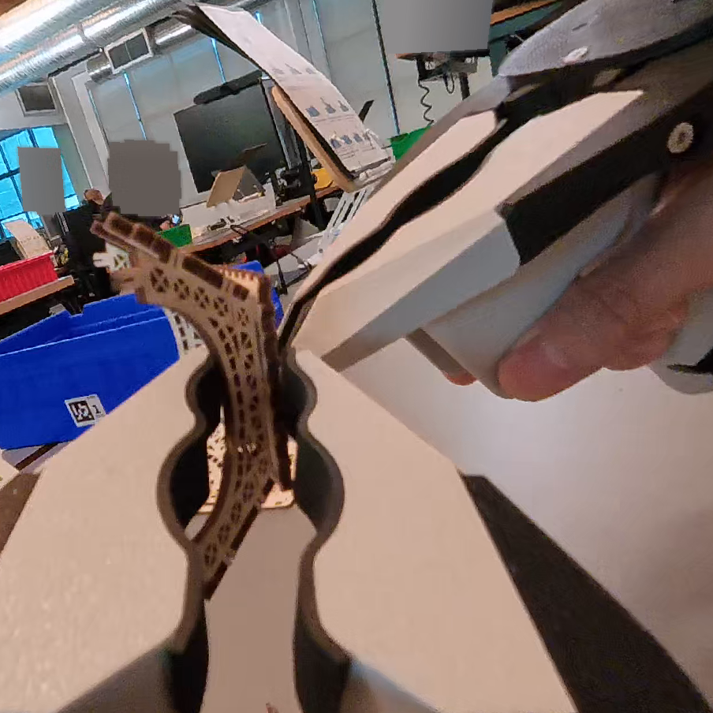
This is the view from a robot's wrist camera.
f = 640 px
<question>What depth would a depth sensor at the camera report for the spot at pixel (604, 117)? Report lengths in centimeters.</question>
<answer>About 15.3 cm</answer>
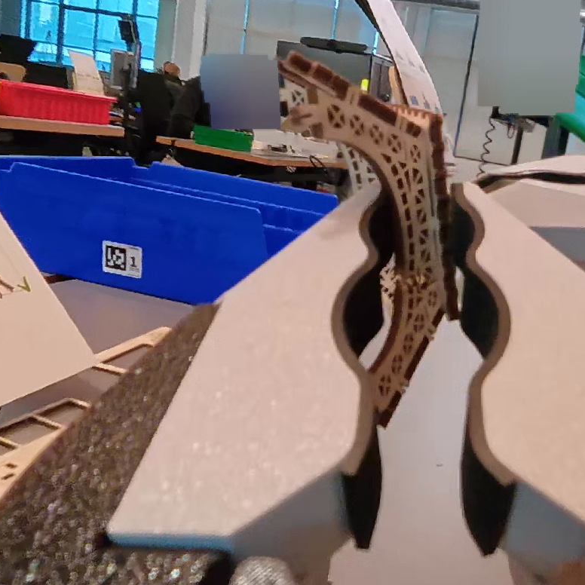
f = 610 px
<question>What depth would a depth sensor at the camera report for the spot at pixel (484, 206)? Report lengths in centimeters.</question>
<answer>About 11.7 cm</answer>
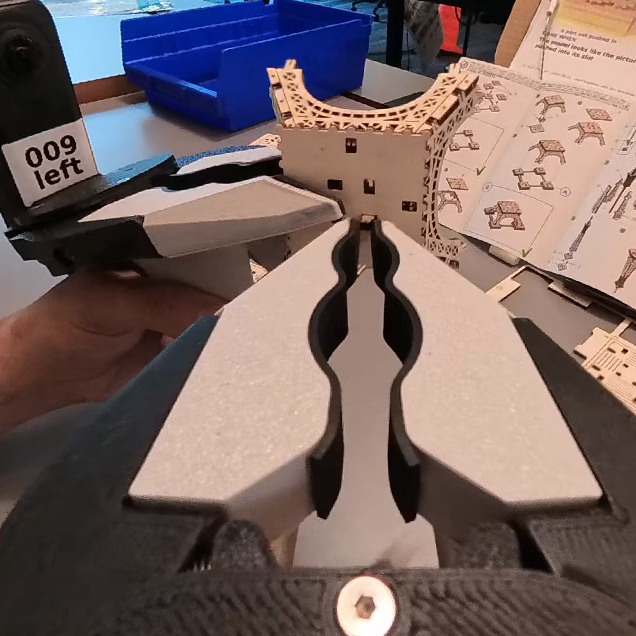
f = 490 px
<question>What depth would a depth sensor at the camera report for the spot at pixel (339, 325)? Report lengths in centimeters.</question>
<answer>About 10.9 cm</answer>
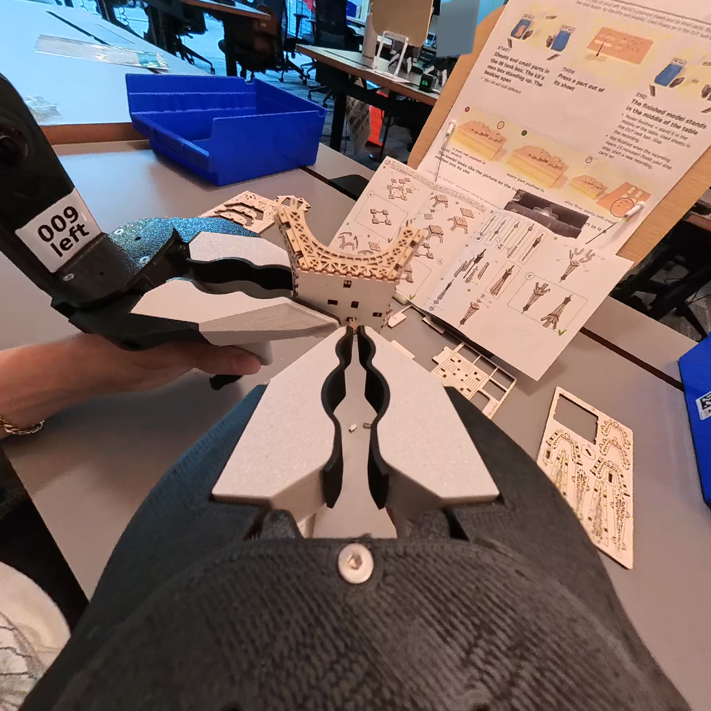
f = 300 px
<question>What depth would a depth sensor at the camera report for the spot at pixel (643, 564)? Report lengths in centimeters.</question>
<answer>About 25.3 cm</answer>
